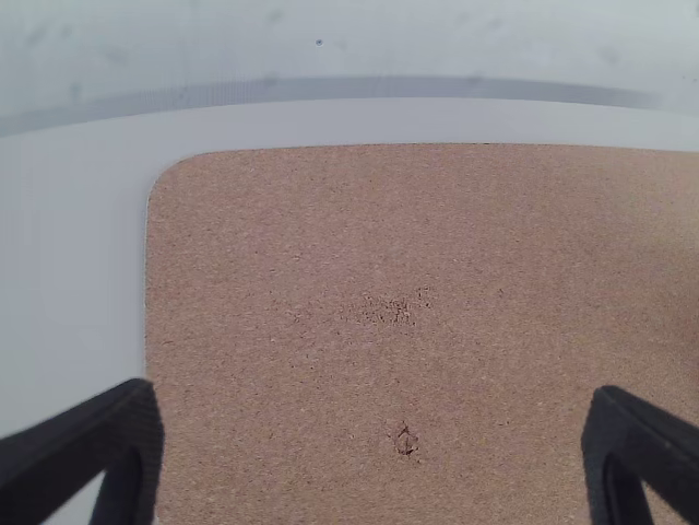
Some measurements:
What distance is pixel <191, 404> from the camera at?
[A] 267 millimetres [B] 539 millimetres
[A]
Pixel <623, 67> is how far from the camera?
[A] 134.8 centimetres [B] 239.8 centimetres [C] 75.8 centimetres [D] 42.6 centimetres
[C]
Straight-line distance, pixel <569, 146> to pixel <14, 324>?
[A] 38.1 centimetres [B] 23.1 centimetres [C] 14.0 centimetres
[A]
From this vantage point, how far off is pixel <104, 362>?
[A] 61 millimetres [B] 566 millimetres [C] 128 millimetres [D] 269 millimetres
[D]
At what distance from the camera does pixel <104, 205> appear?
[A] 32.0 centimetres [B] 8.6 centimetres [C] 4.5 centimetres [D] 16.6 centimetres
[A]
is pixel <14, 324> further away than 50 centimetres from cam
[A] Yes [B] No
[B]
